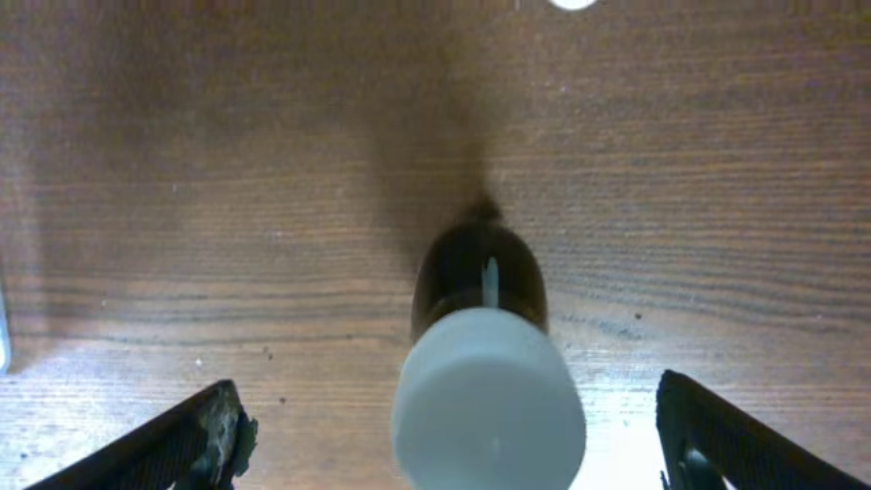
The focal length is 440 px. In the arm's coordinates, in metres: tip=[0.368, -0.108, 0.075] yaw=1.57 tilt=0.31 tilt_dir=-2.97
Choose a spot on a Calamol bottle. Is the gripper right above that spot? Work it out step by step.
Calamol bottle: at (487, 428)
Going straight down, the gripper lands at: (443, 305)
Gap right in the picture ≈ 0.010 m
Gap up in the picture ≈ 0.012 m (measured in the arm's xy plane; from this camera angle, the point appears below the landing spot)
Picture right, in the arm's axes = (cos(yaw), sin(yaw)) = (cos(1.57), sin(1.57)) = (0.001, 1.000)
Picture up, in the arm's axes = (-sin(yaw), cos(yaw)) = (-1.000, 0.001)
Move = gap right × picture right + gap up × picture up = 0.010 × (0.001, 1.000) + 0.012 × (-1.000, 0.001) = (-0.012, 0.010) m
Target = tip + move = (0.368, -0.108) + (-0.012, 0.010) = (0.356, -0.098) m
Distance to move = √((-0.012)² + 0.010²) = 0.016 m
Lined up (within 0.02 m)? 0.016 < 0.02, so yes
